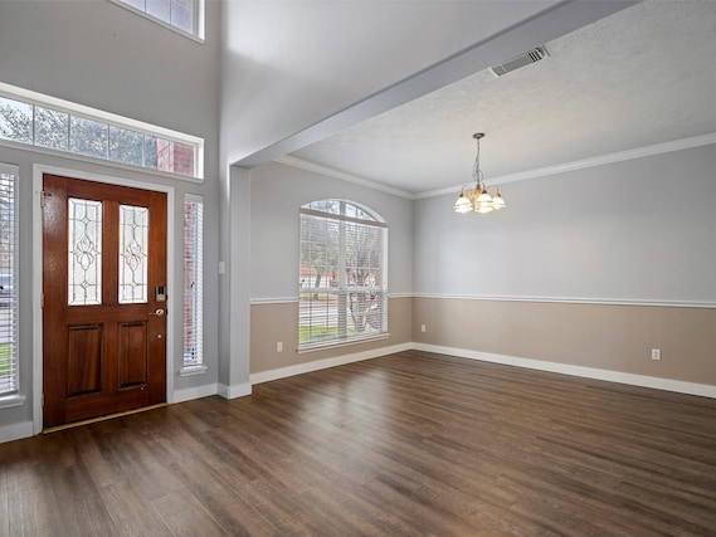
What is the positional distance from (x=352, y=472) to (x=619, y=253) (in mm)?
4309

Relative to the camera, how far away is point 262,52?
3.64m

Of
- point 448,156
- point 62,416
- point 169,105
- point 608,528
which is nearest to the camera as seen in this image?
point 608,528

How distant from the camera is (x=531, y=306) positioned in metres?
5.49

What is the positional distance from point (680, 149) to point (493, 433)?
13.0ft

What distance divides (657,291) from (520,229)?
1.82 meters

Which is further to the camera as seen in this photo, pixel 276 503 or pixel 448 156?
pixel 448 156

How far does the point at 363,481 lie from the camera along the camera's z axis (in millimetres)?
2420

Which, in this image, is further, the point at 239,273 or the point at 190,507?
the point at 239,273

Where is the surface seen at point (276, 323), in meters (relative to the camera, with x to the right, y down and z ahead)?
(-1.04, 0.70, 4.83)

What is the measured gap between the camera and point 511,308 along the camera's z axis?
5676 millimetres

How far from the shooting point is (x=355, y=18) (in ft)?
8.90

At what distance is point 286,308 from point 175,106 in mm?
2602

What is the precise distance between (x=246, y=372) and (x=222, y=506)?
6.80 feet

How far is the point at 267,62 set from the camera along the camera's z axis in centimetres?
356

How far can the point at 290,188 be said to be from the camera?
5039 mm

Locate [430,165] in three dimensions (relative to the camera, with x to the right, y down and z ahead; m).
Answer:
(1.01, -1.43, 5.25)

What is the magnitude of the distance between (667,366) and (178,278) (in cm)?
558

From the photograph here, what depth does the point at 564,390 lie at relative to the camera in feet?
14.3

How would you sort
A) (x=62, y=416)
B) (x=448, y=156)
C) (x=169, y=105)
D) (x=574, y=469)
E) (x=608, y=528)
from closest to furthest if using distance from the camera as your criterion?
(x=608, y=528) < (x=574, y=469) < (x=62, y=416) < (x=169, y=105) < (x=448, y=156)

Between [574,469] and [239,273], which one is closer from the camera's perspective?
[574,469]

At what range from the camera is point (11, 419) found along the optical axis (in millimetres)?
2966

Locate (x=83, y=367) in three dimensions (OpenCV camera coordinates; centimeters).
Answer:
(-240, 87, 334)
